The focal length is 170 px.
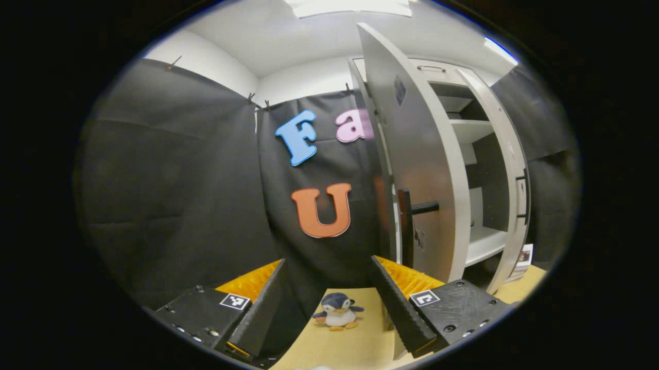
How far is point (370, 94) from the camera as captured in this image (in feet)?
1.171

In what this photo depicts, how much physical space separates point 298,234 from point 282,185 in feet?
1.137

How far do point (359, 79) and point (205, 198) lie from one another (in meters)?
0.719

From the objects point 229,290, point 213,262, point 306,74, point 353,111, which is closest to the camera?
point 229,290

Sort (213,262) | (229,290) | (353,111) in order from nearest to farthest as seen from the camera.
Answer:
(229,290)
(213,262)
(353,111)

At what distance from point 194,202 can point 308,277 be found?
0.847 metres

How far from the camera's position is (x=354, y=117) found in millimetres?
902

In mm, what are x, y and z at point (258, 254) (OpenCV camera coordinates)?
(-373, 402, 750)

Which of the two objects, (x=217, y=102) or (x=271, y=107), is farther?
(x=271, y=107)

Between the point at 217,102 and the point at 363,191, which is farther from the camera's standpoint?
the point at 363,191

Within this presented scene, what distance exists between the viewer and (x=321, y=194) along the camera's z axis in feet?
3.040

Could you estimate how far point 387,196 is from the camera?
0.341 m

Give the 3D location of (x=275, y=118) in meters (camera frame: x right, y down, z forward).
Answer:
(-0.343, -0.507, 0.942)

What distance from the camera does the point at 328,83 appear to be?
123.1 cm

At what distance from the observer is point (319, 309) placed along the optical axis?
20.74 inches

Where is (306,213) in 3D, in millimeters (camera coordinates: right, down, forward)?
(-127, 164, 930)

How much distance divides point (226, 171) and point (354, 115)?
792 millimetres

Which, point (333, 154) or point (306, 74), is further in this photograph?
point (306, 74)

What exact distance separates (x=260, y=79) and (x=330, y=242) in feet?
6.614

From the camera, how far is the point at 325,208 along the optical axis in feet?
3.029

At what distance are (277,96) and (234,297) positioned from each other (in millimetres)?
1709

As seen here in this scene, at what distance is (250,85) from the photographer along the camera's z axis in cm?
130.3

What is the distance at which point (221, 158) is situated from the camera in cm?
62.8
